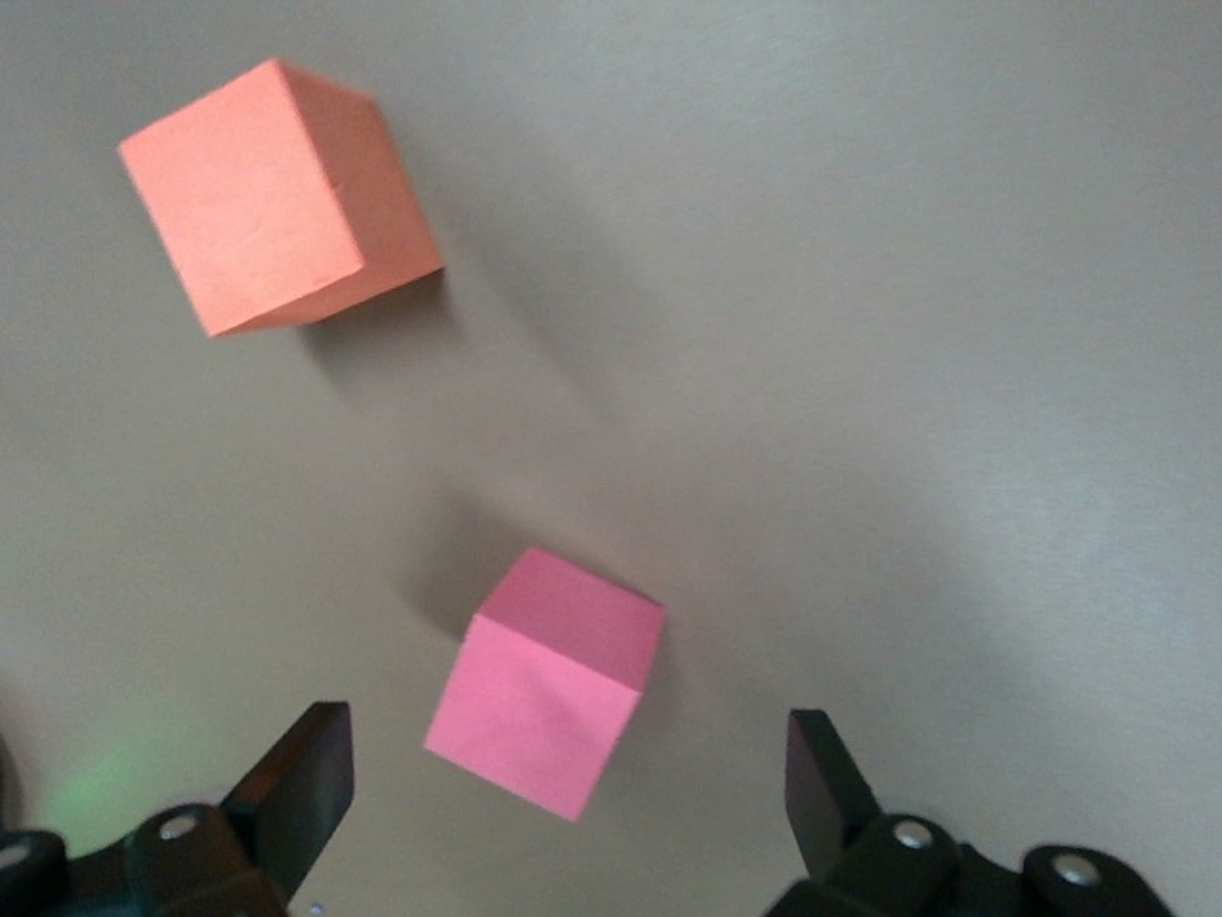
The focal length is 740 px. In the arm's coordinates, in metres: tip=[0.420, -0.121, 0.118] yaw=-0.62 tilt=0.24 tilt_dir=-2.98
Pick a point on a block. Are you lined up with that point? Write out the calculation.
Block: pixel (273, 186)
Where the gripper would land: (645, 546)
Error right in the picture ≈ -0.098 m
Error up in the picture ≈ 0.128 m
Picture right, in the arm's axes = (cos(yaw), sin(yaw)) = (cos(-0.62), sin(-0.62)) = (0.814, -0.581)
Picture up, in the arm's axes = (-sin(yaw), cos(yaw)) = (0.581, 0.814)
Move = error right × picture right + error up × picture up = -0.098 × (0.814, -0.581) + 0.128 × (0.581, 0.814) = (-0.005, 0.161) m
New position = tip + move = (0.420, -0.121) + (-0.005, 0.161) = (0.415, 0.040) m
Distance to move = √((-0.005)² + 0.161²) = 0.161 m
Lined up (within 0.02 m)? 0.161 ≥ 0.02, so no
